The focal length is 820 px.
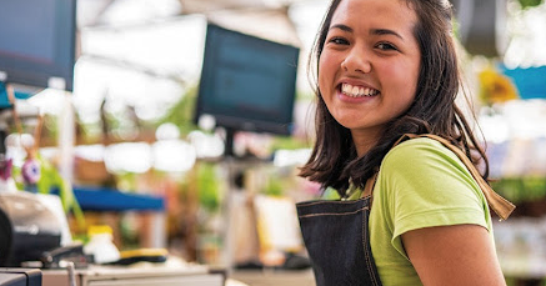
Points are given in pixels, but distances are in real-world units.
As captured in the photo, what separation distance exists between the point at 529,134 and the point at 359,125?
3.06 m

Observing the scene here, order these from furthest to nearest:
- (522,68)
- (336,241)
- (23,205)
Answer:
1. (522,68)
2. (23,205)
3. (336,241)

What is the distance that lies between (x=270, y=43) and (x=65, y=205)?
3.46 ft

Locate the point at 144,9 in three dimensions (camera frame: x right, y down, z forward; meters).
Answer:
(-1.54, -1.60, 9.88)

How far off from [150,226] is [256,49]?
106 inches

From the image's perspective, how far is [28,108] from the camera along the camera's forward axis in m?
1.86

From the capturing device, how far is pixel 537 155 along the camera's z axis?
156 inches

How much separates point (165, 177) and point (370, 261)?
219 inches

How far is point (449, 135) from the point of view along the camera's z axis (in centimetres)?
132

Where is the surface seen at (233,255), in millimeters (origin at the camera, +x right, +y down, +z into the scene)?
(-145, 407, 2988)

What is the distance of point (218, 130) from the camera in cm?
303

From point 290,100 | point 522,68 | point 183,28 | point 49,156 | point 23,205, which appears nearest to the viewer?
point 23,205

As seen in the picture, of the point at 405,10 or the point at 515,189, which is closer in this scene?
the point at 405,10

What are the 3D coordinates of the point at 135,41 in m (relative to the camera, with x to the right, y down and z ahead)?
(-1.96, -1.44, 11.74)

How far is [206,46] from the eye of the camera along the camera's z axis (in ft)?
9.17

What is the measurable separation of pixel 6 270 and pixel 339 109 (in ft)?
1.91

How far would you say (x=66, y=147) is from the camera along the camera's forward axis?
3595mm

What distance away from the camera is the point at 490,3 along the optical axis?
4.15 meters

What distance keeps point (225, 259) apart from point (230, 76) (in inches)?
25.7

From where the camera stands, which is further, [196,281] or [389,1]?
[196,281]

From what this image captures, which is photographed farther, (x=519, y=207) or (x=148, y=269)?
(x=519, y=207)

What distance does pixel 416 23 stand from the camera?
1.32m

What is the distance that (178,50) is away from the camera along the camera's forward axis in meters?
11.9
